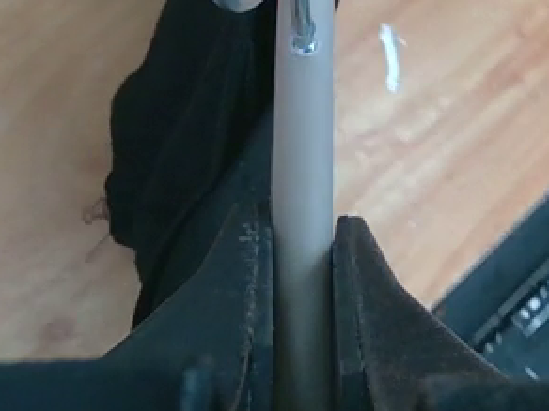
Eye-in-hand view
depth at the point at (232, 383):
73 mm
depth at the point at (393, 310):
95 mm
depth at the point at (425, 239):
414 mm
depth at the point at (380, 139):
409 mm
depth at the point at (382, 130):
409 mm
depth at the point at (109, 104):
383 mm
